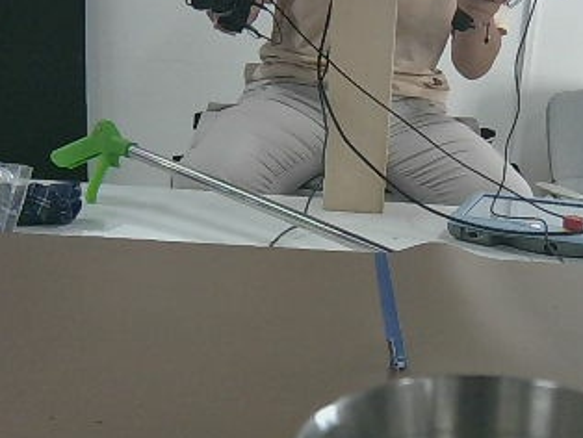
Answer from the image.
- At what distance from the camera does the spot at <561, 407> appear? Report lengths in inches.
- Around 9.2 inches.
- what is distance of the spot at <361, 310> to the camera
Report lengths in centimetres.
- That's 57.1 centimetres.
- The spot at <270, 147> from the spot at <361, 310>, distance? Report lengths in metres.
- ~1.007 metres
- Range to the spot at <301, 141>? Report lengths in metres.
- Close to 1.631 metres.
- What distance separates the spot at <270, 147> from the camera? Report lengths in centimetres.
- It's roughly 155.7 centimetres from the lens.
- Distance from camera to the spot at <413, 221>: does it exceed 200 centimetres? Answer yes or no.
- No.
